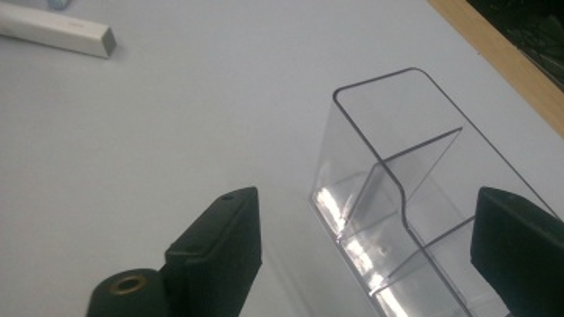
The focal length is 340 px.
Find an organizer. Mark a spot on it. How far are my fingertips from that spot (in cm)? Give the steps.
Where the fingertips would meet: pixel (357, 207), depth ≈ 11.2 cm
Organizer: pixel (410, 160), depth ≈ 18.1 cm
Ahead = object depth − fingertip depth = 18.1 − 11.2 = 6.9 cm
Right of the fingertips ≈ 3.3 cm
Down from the fingertips ≈ -2.1 cm
Distance = √(ahead² + right² + down²) = √(6.9² + 3.3² + (-2.1)²) = 7.9 cm
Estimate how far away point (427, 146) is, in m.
0.18
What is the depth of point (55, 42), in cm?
26.9
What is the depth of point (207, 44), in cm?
31.1
